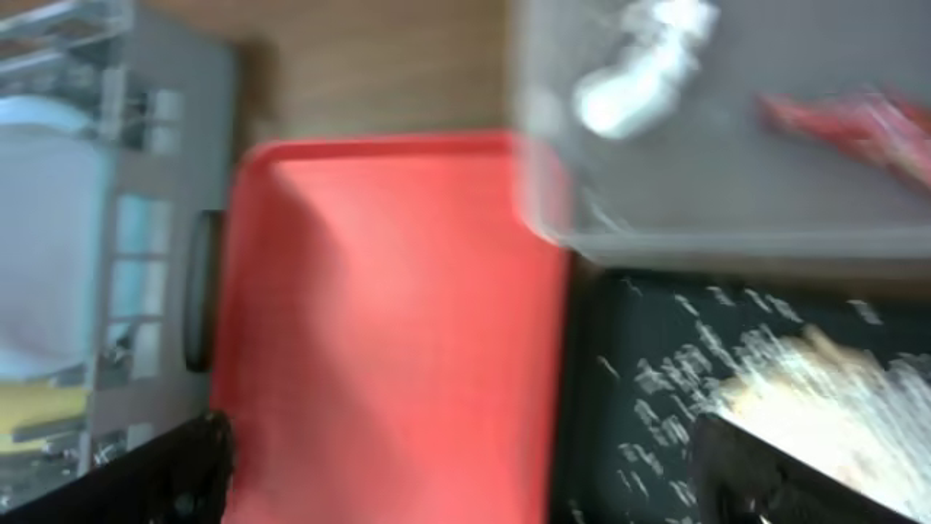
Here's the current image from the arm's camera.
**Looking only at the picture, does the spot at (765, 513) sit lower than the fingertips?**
yes

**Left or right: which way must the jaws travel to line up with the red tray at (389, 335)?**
left

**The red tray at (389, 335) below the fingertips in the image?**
no

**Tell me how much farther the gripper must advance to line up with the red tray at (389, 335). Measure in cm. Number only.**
24.0

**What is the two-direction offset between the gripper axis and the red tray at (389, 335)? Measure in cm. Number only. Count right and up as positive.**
[-5.8, -13.5]

